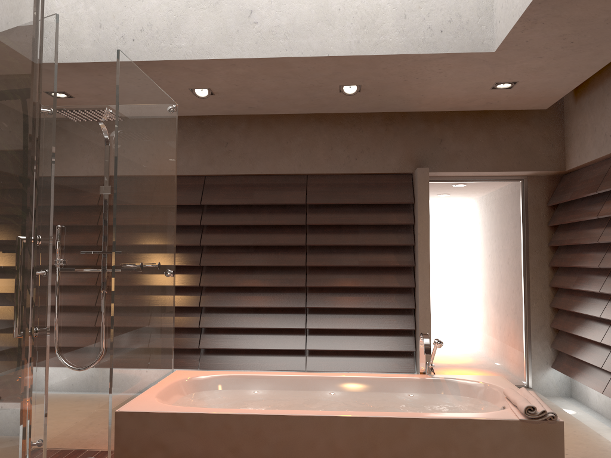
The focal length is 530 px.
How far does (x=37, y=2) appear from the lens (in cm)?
94

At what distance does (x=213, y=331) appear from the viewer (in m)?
4.92

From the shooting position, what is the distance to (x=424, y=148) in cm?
488

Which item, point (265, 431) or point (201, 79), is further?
point (201, 79)

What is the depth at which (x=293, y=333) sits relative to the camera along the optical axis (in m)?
4.86

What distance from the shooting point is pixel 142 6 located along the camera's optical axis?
11.5ft

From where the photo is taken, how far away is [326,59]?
345 centimetres

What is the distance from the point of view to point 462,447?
232cm

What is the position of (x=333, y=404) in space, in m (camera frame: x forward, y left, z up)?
(2.85, -0.15, -0.95)

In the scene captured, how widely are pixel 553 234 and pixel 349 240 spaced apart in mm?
1952

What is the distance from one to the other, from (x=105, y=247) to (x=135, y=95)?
1103 mm

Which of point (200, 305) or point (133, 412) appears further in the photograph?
point (200, 305)

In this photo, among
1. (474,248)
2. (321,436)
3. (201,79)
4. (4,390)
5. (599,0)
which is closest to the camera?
(4,390)

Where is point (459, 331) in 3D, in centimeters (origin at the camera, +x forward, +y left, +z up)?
(504, -146, -98)

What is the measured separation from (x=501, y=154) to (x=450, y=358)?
77.6 inches

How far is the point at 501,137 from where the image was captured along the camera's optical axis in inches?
190

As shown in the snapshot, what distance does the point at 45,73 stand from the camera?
2.17 m

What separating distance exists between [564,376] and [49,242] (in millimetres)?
4627

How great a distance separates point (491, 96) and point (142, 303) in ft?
10.2

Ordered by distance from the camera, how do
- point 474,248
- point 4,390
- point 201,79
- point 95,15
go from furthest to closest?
point 474,248 > point 201,79 > point 95,15 > point 4,390

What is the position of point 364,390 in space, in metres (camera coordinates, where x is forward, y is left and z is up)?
(3.13, -0.35, -0.96)

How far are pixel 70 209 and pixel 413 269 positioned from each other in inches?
116

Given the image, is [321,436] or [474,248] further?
[474,248]
